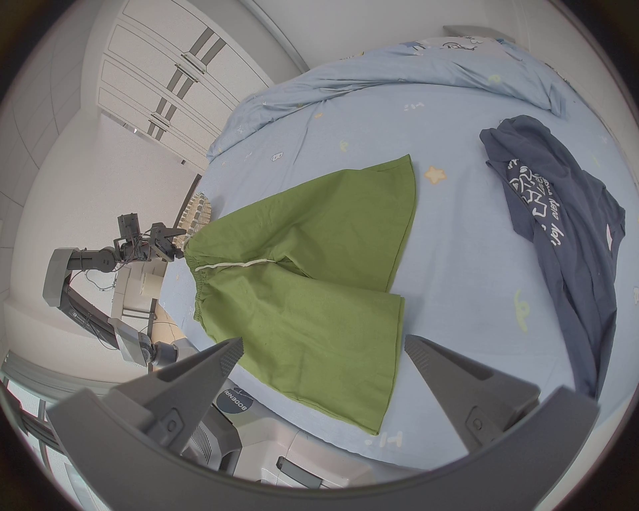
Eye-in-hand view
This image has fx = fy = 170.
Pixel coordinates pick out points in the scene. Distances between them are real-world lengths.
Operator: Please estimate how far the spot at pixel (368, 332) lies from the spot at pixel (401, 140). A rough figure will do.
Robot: 35 centimeters
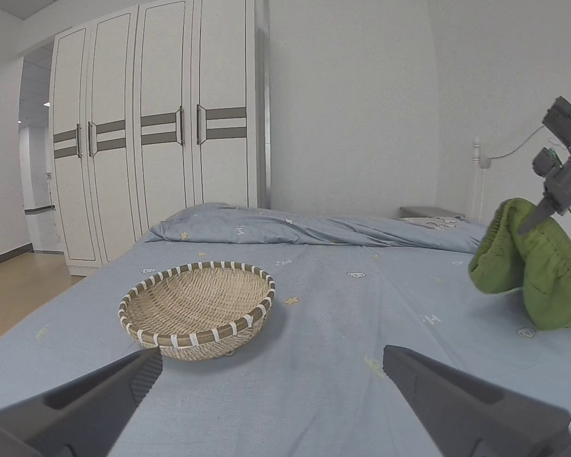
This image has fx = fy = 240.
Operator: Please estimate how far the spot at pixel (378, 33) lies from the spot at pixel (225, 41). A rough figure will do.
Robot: 136 centimeters
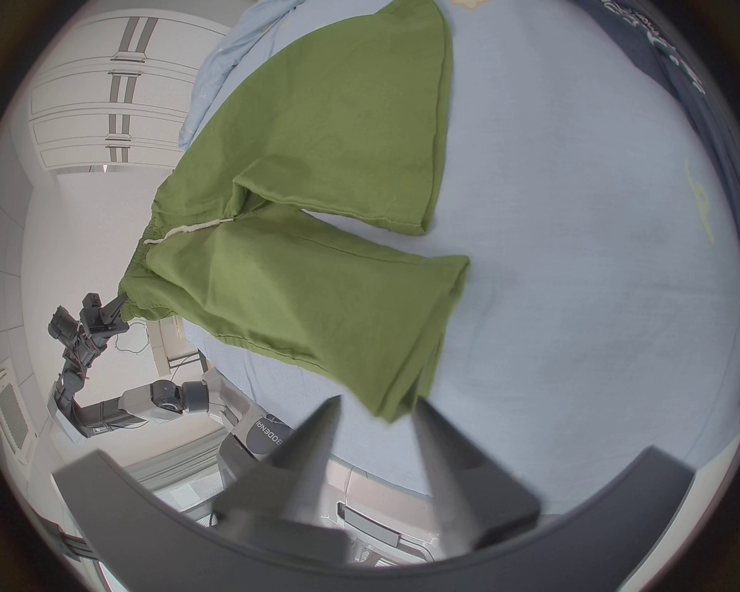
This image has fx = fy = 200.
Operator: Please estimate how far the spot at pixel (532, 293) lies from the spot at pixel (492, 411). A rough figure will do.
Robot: 7 centimeters
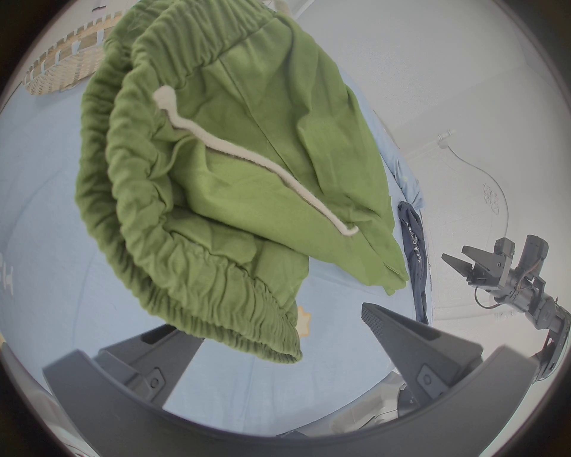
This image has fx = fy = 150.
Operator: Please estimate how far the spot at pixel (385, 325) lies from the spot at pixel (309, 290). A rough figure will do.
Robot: 11 centimeters
